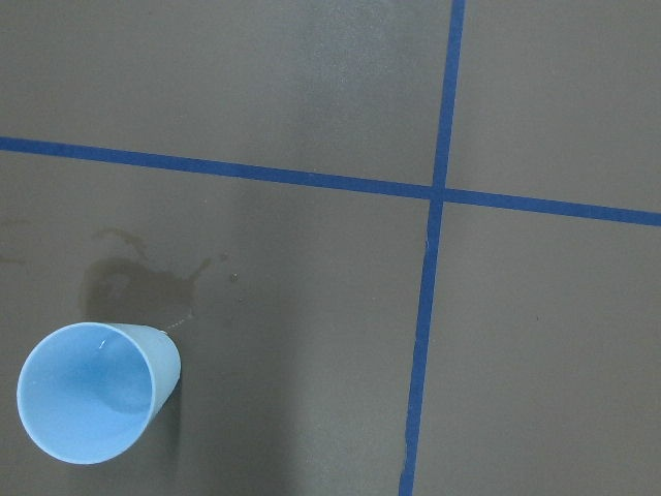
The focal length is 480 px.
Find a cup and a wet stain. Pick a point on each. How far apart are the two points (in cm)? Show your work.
Cup: pixel (95, 381), depth ~ 32.7 cm
Wet stain: pixel (122, 289), depth ~ 34.7 cm
Gap in the image plane ~ 6.2 cm
Depth gap = 34.7 - 32.7 = 2.0 cm
Total distance = sqrt(gap in the image plane**2 + depth gap**2) = sqrt(6.2**2 + 2.0**2) = 6.5 cm
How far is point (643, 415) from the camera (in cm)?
34.8
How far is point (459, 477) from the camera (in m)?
0.34
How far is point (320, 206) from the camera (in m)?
0.35
